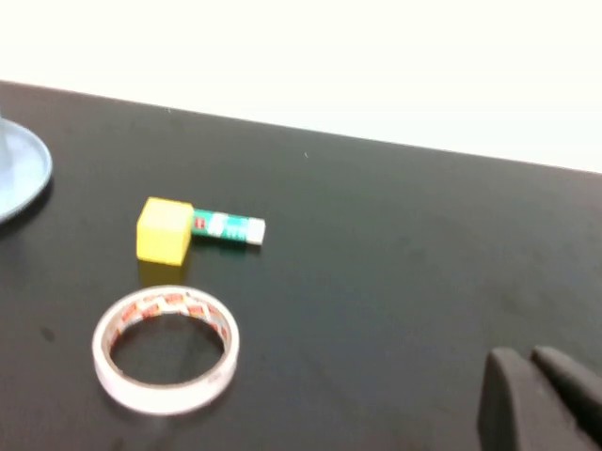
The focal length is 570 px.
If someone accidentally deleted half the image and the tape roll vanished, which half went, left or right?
Left.

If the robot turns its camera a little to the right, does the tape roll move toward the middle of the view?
No.

